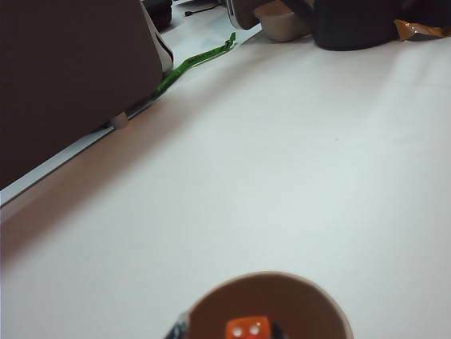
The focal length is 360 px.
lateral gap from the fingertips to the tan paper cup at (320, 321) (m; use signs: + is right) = 0.034
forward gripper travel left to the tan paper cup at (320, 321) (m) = 0.046
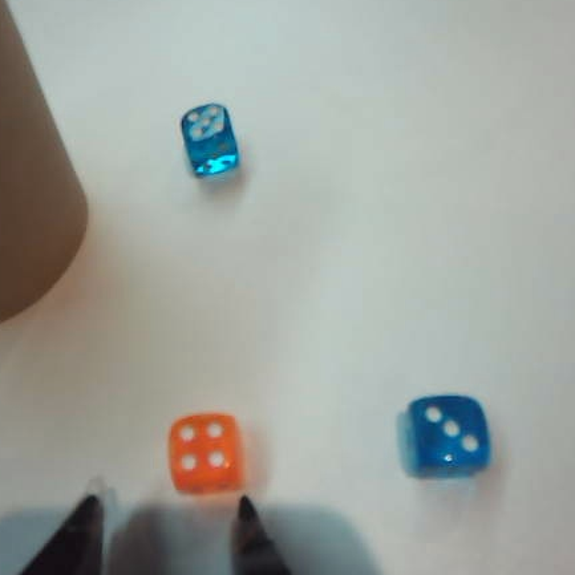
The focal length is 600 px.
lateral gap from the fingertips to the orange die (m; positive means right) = 0.006
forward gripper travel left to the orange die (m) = 0.010
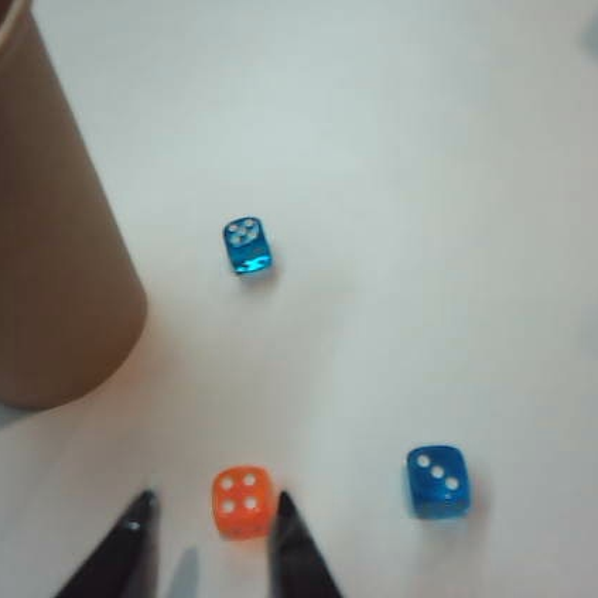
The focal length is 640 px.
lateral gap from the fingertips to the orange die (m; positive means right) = 0.002
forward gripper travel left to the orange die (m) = 0.028
